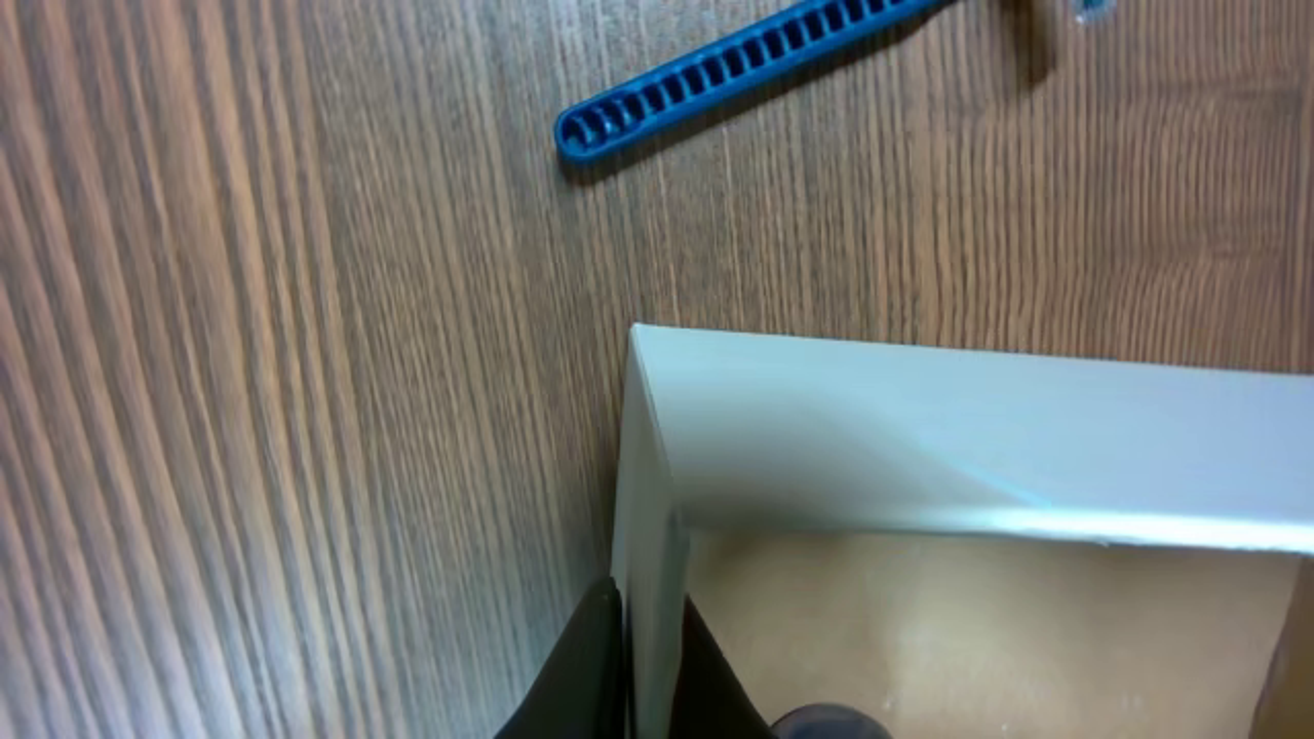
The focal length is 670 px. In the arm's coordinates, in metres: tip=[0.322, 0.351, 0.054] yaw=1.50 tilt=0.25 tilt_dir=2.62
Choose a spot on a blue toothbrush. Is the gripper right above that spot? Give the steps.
Blue toothbrush: pixel (627, 109)
Spot straight below the gripper: (620, 459)
Offset right in the picture: about 0.001 m
Offset up in the picture: about 0.077 m
Picture right, in the arm's axes = (cos(yaw), sin(yaw)) = (cos(1.50), sin(1.50)) = (0.071, 0.997)
Picture up, in the arm's axes = (-sin(yaw), cos(yaw)) = (-0.997, 0.071)
Move = offset right * picture right + offset up * picture up = 0.001 * (0.071, 0.997) + 0.077 * (-0.997, 0.071) = (-0.077, 0.006) m
Goal = tip + move = (0.322, 0.351) + (-0.077, 0.006) = (0.245, 0.357) m
Distance to move = sqrt((-0.077)^2 + 0.006^2) = 0.077 m
Lined up (within 0.02 m)? 0.077 >= 0.02, so no
